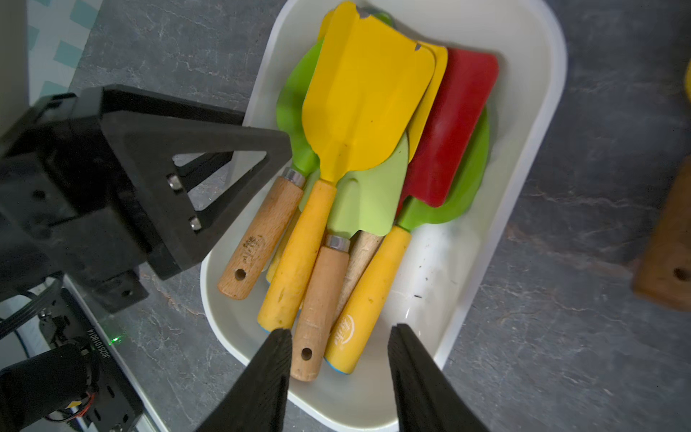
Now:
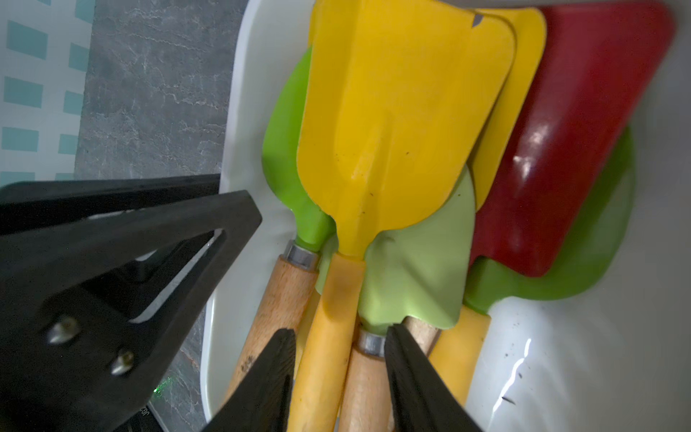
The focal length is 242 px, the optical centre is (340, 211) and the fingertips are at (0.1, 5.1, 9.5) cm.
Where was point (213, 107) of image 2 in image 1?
[224, 79]
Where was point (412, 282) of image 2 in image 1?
[365, 206]
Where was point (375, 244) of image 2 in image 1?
[344, 180]
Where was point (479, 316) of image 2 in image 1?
[405, 232]
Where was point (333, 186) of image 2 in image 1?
[322, 134]
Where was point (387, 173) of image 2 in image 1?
[358, 133]
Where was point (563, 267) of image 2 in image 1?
[450, 201]
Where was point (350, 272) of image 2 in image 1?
[327, 191]
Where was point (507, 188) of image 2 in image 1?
[425, 151]
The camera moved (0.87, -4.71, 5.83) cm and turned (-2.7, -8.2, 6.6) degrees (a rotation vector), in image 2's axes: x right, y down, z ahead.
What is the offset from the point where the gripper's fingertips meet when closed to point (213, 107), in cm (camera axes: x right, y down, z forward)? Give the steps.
Match in image 1: (224, 79)
Lens distortion: small
Corrected for the turn = (224, 79) rotated by (2.7, 8.2, -6.6) degrees = (248, 84)
Parallax in x = 248 - 213 = 35 px
Pixels from centre = 248 - 340 = -92 px
Depth = (focal length × move right - pixels from centre × move ahead) / parallax = (242 × 0.87 - (-92) × 5.83) / 35 = (210.54 - (-536.36)) / 35 = 746.9 / 35 = 21.3 cm
Right of the camera ≈ -11.2 cm
Down from the camera ≈ -8.5 cm
From the fingertips = (right, down, depth) - fingertips = (-11.2, -8.5, 21.3) - (0.1, 5.1, 9.5) = (-11.3, -13.6, 11.8) cm
Between the fingers? no
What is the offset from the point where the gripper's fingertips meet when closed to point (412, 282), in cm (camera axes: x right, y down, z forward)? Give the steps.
Match in image 1: (365, 206)
Lens distortion: small
Corrected for the turn = (365, 206) rotated by (2.7, 8.2, -6.6) degrees = (399, 189)
Parallax in y = 189 - 282 = -93 px
Pixels from centre = 189 - 211 = -22 px
Depth = (focal length × move down - pixels from centre × move ahead) / parallax = (242 × (-4.71) - (-22) × 5.83) / (-93) = (-1139.82 - (-128.26)) / (-93) = -1011.56 / (-93) = 10.9 cm
Right of the camera ≈ 3.2 cm
Down from the camera ≈ 3.0 cm
From the fingertips = (right, down, depth) - fingertips = (3.2, 3.0, 10.9) - (0.1, 5.1, 9.5) = (3.1, -2.1, 1.4) cm
Between the fingers? no
